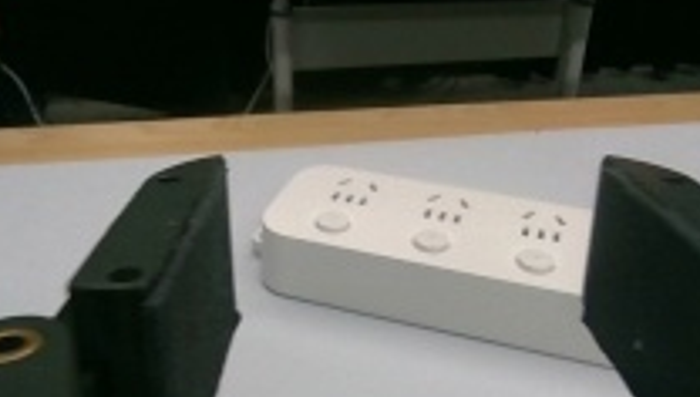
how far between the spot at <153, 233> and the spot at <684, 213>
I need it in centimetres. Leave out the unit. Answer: 6.6
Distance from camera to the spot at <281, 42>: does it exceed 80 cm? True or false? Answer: True
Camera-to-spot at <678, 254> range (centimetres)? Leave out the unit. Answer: 8.9
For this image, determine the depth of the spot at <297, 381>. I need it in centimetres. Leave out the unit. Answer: 26.7
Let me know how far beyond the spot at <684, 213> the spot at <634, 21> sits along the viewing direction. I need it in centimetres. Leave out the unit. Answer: 255.4
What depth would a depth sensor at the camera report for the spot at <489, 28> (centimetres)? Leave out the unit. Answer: 218.4
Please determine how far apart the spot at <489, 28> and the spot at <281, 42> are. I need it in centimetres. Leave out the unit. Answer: 71.5
